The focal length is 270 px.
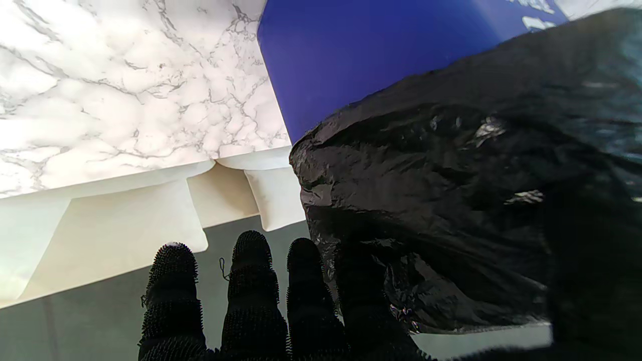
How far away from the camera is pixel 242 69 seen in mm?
284

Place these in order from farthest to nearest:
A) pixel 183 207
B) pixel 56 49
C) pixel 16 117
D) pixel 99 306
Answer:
pixel 183 207, pixel 99 306, pixel 16 117, pixel 56 49

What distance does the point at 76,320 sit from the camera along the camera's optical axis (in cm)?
38.7

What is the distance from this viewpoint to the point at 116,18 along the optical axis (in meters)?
0.188

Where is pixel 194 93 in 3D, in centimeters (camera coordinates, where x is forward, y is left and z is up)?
(28.8, 12.7, 9.6)

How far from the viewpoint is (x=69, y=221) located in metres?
0.430

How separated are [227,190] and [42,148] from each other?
0.323 meters

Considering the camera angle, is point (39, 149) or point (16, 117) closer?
point (16, 117)

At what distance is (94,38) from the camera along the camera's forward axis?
194 mm

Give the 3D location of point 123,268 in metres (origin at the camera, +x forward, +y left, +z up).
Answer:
(0.437, 0.307, -0.136)

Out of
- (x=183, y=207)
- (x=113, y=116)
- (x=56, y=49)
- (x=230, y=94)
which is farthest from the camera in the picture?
(x=183, y=207)

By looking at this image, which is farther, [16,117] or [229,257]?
[229,257]

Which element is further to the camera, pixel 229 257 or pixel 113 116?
pixel 229 257

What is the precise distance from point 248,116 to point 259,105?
0.027m

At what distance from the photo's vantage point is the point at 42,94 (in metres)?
0.218

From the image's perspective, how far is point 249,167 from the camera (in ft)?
2.014

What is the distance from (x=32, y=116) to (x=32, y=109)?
1.0 cm

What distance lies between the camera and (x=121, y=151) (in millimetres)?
334

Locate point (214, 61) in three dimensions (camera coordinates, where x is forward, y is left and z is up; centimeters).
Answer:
(26.0, 9.5, 11.6)

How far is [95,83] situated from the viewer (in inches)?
9.01

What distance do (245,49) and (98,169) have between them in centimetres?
25.7

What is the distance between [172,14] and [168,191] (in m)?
0.388

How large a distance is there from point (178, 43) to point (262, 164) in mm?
405
